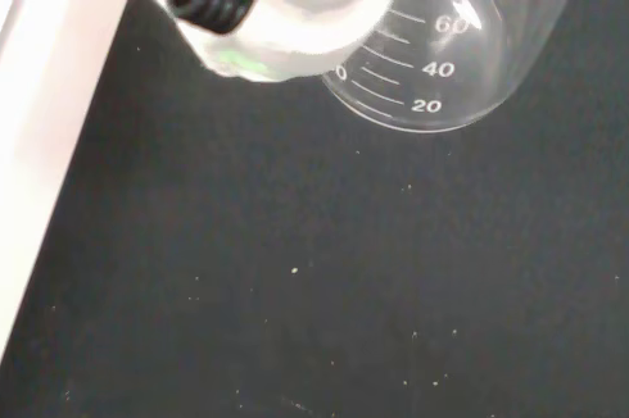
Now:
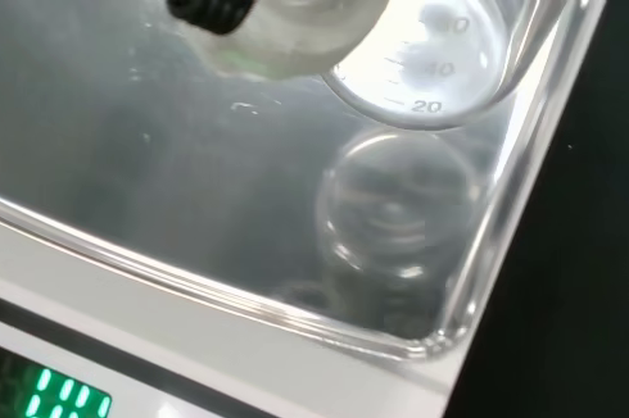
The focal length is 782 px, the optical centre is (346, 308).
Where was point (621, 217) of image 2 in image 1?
[182, 92]
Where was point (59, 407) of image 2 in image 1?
out of view
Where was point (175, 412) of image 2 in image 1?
out of view
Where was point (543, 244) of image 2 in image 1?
[121, 122]
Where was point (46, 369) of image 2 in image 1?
out of view
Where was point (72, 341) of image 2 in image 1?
out of view
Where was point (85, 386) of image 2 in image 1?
out of view
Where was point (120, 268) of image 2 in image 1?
out of view
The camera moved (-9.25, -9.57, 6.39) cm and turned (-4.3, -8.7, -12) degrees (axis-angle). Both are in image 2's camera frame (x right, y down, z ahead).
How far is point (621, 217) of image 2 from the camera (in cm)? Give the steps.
In image 1: (182, 92)
Lens distortion: small
With the camera's turn undone = (182, 92) rotated by (4.3, 8.7, 12) degrees = (354, 14)
Shift in x = 354 - 621 = -267 px
Pixels from centre = 354 - 346 = 8 px
Depth = (focal length × move right - pixels from centre × move ahead) / shift = (782 × (-9.25) - 8 × 6.39) / (-267) = (-7233.5 - 51.12) / (-267) = -7284.62 / (-267) = 27.3 cm
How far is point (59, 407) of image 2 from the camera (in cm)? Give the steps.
In image 1: out of view, so can't triangulate
Depth by eye ≈ 21.5 cm
